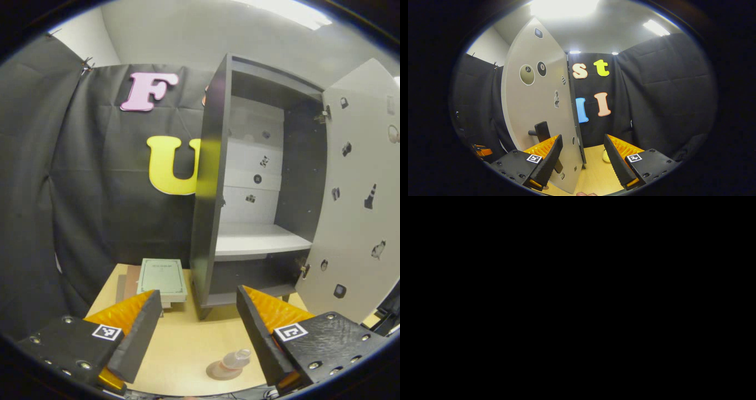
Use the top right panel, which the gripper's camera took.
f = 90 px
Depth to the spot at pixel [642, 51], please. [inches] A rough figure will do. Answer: Estimated at 27 in.
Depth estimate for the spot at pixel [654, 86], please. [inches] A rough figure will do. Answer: About 26 in.
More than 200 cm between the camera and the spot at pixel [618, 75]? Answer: No.
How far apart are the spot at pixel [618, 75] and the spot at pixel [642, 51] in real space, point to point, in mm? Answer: That's roughly 526 mm.
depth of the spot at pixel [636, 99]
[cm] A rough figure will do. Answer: Depth: 88 cm.
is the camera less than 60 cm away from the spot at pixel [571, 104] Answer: Yes.
